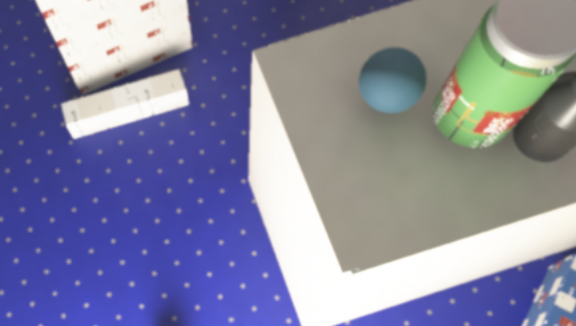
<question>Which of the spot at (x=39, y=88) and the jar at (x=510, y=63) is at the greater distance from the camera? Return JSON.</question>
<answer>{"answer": "spot at (x=39, y=88)"}</answer>
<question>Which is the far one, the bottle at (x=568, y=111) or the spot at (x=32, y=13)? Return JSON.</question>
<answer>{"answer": "spot at (x=32, y=13)"}</answer>
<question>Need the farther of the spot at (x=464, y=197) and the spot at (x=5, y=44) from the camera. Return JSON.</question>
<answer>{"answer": "spot at (x=5, y=44)"}</answer>
